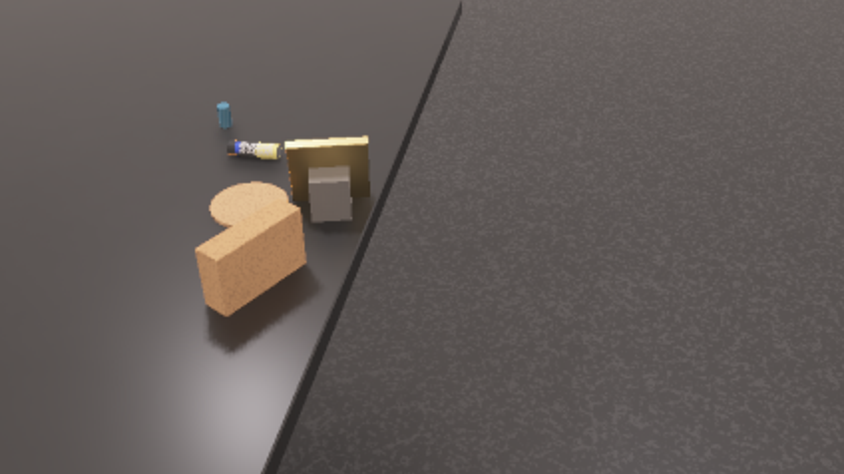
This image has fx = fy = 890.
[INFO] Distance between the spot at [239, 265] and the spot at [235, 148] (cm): 28.9cm
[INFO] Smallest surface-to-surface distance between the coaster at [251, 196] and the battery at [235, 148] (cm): 5.5cm
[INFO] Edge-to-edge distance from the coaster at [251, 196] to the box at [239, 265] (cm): 5.8cm
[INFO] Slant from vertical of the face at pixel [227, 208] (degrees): 90°
